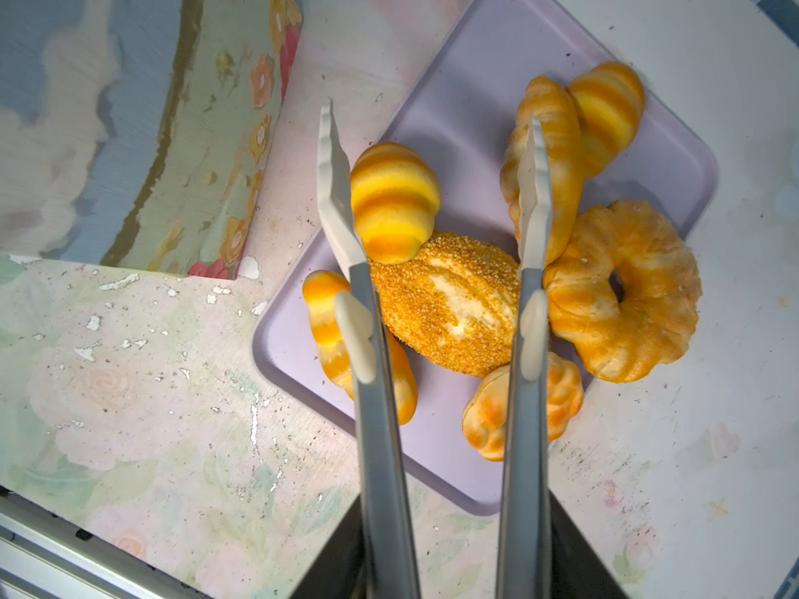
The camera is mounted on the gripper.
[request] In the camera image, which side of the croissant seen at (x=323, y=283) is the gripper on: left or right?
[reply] Right
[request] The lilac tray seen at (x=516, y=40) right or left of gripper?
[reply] Right
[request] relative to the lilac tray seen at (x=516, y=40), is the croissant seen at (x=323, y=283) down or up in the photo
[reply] Down
